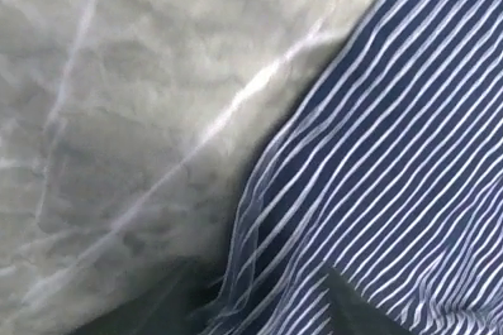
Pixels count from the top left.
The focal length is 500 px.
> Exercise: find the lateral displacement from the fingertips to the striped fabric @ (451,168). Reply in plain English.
Taken left-right from the claw, the striped fabric @ (451,168) is located 7.3 cm right.
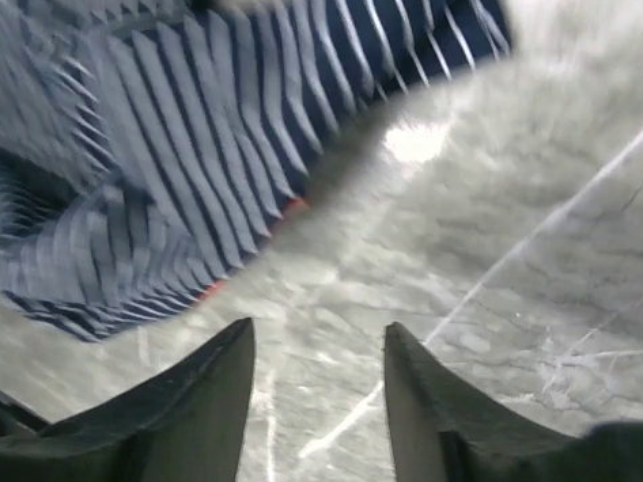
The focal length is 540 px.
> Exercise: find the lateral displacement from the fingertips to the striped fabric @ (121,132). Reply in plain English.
Taken left-right from the claw, the striped fabric @ (121,132) is located 6.2 cm left.
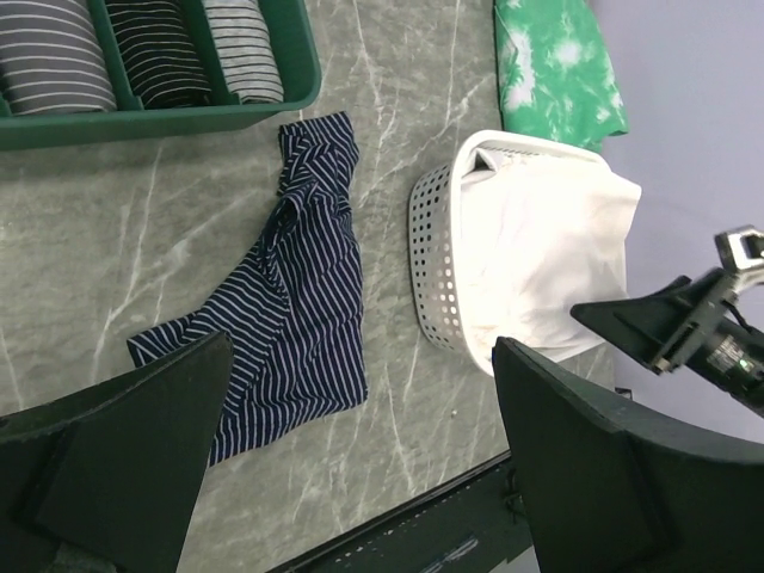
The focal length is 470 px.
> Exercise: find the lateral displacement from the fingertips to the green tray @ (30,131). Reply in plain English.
Taken left-right from the claw, the green tray @ (30,131) is located 17.0 cm left.
